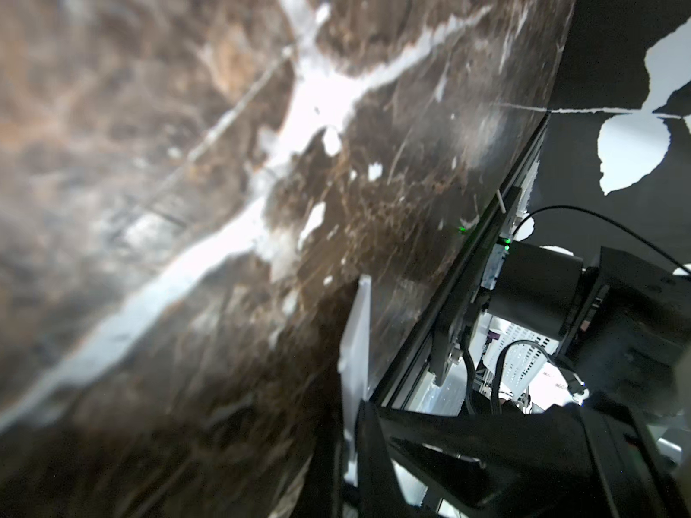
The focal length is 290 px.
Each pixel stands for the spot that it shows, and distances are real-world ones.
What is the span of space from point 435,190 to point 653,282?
167 mm

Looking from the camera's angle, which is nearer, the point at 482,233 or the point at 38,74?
the point at 38,74

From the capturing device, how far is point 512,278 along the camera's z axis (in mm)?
227

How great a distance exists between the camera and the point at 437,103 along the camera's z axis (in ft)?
0.31

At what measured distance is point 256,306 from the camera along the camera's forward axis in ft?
0.18

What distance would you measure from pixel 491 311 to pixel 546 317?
38 millimetres

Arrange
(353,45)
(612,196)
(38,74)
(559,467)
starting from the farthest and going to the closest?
(612,196)
(559,467)
(353,45)
(38,74)

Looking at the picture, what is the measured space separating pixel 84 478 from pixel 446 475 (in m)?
0.14

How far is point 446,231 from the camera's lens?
14.9cm

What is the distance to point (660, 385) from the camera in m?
0.18

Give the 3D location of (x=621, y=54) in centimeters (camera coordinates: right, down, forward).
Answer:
(33.8, -23.4, 35.2)

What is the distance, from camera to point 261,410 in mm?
65

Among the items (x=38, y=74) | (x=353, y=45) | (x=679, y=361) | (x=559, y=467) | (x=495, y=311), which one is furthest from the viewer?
(x=495, y=311)

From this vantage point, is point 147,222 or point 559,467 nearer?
point 147,222

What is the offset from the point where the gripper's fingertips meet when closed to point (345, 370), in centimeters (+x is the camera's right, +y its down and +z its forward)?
(0.1, -2.1, -2.1)

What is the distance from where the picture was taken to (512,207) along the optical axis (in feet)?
0.90

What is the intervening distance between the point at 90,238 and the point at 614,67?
54.1 cm

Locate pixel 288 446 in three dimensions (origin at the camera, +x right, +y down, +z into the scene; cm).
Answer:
(-1.6, 4.8, 8.1)

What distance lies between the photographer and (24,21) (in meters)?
0.02

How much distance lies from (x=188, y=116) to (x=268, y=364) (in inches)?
1.84

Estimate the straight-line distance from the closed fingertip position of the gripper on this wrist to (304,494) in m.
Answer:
0.04

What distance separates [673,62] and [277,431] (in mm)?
537

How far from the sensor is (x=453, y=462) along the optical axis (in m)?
0.13

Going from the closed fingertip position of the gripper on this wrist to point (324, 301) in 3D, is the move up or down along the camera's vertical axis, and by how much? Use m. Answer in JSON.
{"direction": "up", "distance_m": 0.038}

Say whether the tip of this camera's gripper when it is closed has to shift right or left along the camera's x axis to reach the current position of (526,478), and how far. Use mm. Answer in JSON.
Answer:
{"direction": "right", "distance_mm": 65}

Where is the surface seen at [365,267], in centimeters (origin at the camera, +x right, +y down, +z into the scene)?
(0.6, 0.2, 8.6)

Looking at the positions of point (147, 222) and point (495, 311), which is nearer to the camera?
point (147, 222)
